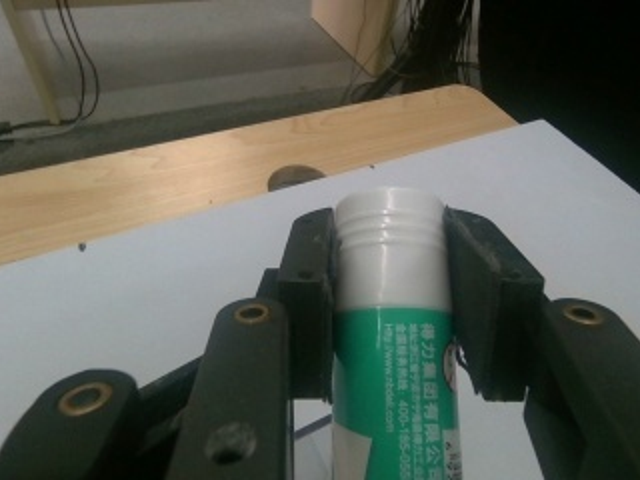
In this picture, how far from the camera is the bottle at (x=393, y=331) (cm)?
Looks like 8.5 cm.

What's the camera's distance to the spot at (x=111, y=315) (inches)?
I'd estimate 9.1 in.

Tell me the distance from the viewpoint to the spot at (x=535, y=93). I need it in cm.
106.3 cm.

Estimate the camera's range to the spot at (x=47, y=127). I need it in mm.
Maybe 1357 mm.

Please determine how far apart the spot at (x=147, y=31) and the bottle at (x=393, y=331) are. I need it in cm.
That's roughly 207.8 cm.

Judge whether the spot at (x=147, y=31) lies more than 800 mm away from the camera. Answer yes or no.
yes

